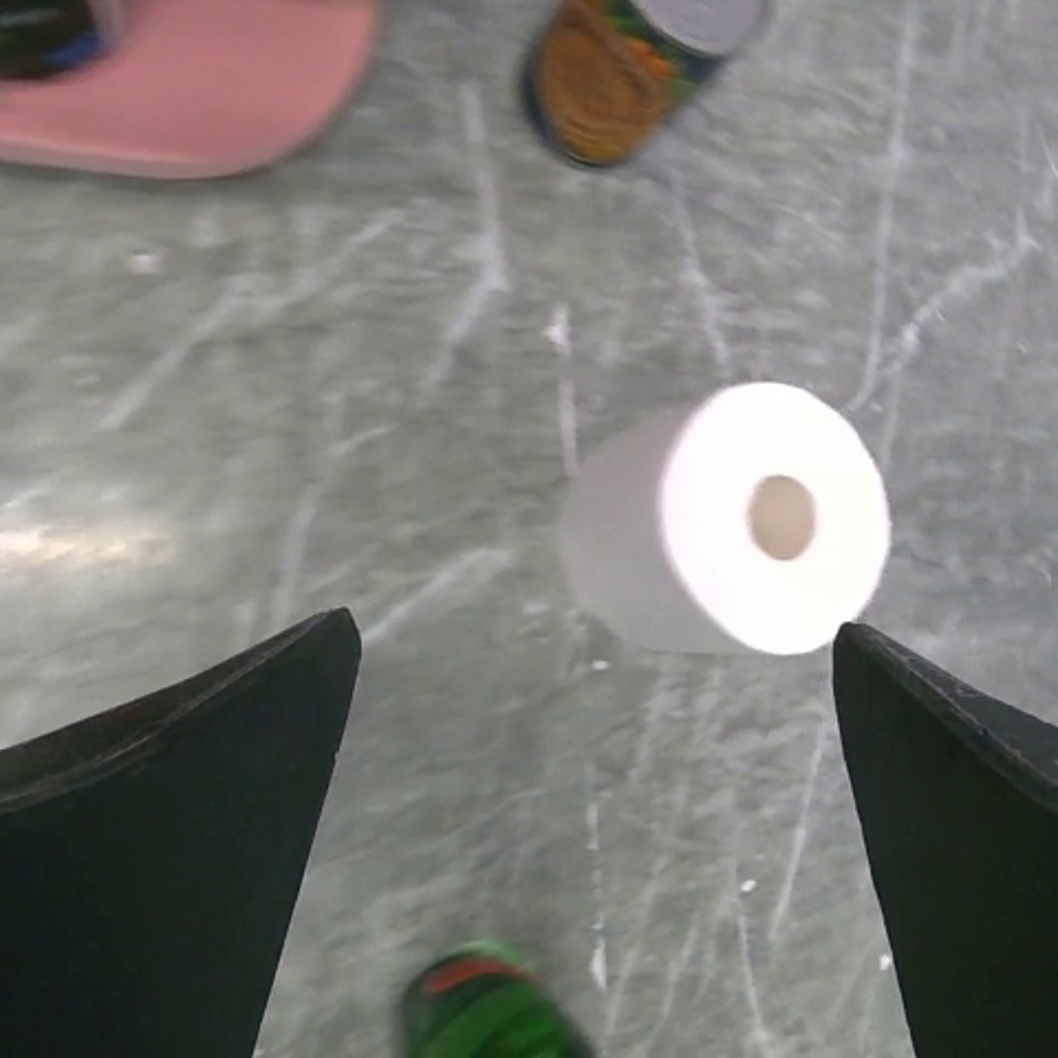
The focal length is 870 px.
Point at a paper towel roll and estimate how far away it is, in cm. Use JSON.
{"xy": [724, 530], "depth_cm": 33.0}
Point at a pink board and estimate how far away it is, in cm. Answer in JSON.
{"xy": [214, 87], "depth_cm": 32.9}
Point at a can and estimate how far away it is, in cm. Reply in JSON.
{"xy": [616, 67], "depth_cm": 35.5}
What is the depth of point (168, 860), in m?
0.090
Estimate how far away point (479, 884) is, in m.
0.379
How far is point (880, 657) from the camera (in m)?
0.123
